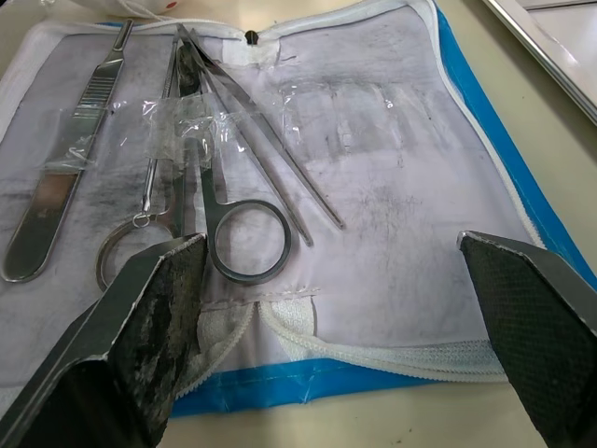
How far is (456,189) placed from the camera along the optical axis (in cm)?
10.2

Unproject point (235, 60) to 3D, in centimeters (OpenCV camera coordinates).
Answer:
(-2.3, -6.2, 14.0)

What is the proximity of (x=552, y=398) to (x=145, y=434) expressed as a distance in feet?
0.234

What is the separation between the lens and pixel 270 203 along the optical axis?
0.333 ft

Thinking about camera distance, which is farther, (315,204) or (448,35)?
(448,35)

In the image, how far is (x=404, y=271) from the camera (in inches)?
3.51

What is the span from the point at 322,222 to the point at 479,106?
0.237ft

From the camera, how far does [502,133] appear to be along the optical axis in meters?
0.116

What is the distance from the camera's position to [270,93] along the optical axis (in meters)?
0.127

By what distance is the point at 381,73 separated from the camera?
132 mm

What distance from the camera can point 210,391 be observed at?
0.077 meters

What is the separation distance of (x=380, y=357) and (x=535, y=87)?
0.120 meters

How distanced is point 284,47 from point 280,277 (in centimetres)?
10.1

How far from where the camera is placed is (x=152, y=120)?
119mm

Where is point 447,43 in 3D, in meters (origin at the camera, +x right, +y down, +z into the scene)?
(0.060, -0.070, 0.143)

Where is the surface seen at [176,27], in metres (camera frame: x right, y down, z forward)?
(-0.051, -0.082, 0.154)

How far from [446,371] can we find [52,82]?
156 millimetres

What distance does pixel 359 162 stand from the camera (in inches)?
4.24

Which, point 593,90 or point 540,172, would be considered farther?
point 593,90

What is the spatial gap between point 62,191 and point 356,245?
3.28 inches
